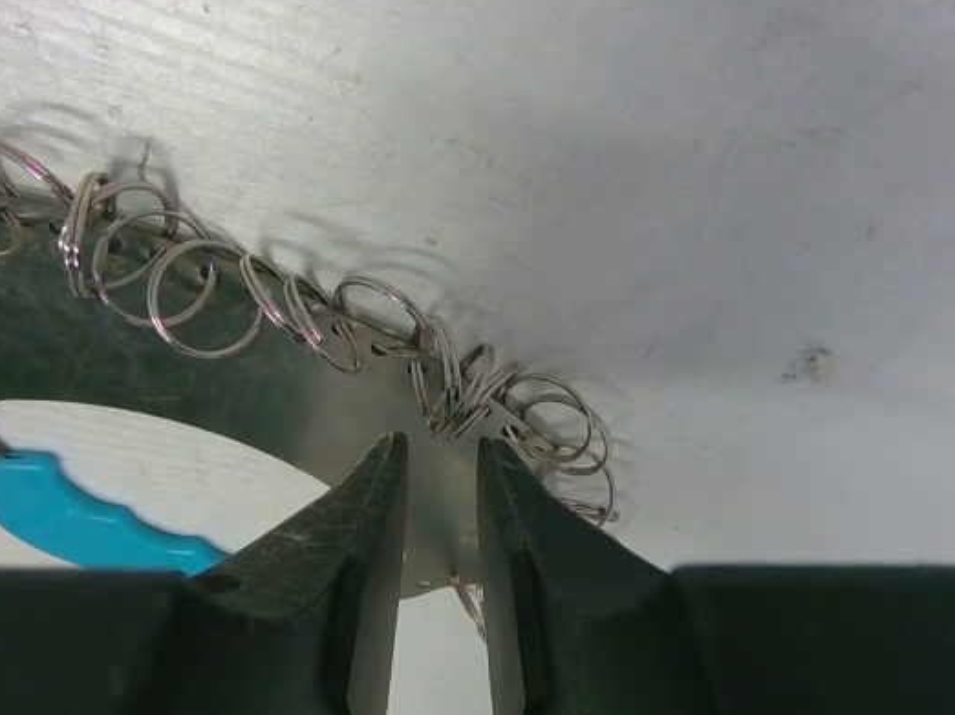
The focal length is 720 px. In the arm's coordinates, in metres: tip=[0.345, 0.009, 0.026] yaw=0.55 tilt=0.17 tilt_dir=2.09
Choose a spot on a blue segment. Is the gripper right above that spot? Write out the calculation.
Blue segment: at (22, 487)
Spot straight below the gripper: (442, 383)
Error right in the picture ≈ -0.108 m
Error up in the picture ≈ -0.035 m
Picture right, in the arm's axes = (cos(yaw), sin(yaw)) = (cos(0.55), sin(0.55)) = (0.853, 0.523)
Picture up, in the arm's axes = (-sin(yaw), cos(yaw)) = (-0.523, 0.853)
Move = error right × picture right + error up × picture up = -0.108 × (0.853, 0.523) + (-0.035) × (-0.523, 0.853) = (-0.074, -0.086) m
New position = tip + move = (0.345, 0.009) + (-0.074, -0.086) = (0.271, -0.077) m
Length of the move = √((-0.074)² + (-0.086)²) = 0.113 m
Lined up (within 0.02 m)? 0.113 ≥ 0.02, so no
